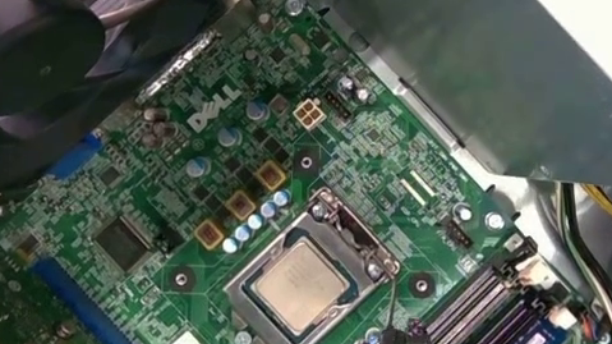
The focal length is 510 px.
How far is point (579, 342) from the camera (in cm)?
23.0
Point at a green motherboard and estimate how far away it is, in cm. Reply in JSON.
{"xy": [252, 203], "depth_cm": 21.9}
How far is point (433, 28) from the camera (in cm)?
14.8
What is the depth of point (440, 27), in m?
0.143
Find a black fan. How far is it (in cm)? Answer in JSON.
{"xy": [56, 50], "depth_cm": 12.6}
